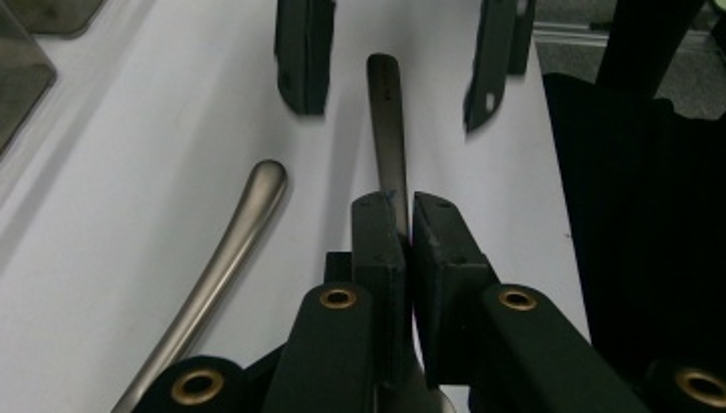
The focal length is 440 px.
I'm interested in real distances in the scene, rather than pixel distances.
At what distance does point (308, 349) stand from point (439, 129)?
0.566 feet

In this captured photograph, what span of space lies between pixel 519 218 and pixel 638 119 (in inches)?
6.44

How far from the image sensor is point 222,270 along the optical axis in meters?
0.176

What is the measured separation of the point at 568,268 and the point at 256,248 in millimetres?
128

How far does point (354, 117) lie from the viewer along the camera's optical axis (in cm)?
22.0

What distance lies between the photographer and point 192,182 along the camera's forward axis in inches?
7.89

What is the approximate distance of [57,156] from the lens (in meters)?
0.209

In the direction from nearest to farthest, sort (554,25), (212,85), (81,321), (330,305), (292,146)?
(330,305)
(81,321)
(292,146)
(212,85)
(554,25)

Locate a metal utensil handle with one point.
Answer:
(387, 119)

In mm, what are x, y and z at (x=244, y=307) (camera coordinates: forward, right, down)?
(170, -46, 39)

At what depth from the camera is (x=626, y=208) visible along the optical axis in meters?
0.257

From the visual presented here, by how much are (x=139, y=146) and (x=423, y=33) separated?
0.167 meters

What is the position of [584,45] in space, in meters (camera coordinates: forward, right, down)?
(1.074, 0.549, -0.400)

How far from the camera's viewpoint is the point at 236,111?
0.732 feet

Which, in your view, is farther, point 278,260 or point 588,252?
point 588,252

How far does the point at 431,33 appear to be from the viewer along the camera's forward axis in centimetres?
25.4

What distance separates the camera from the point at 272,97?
0.228 metres

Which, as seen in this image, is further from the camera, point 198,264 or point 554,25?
point 554,25
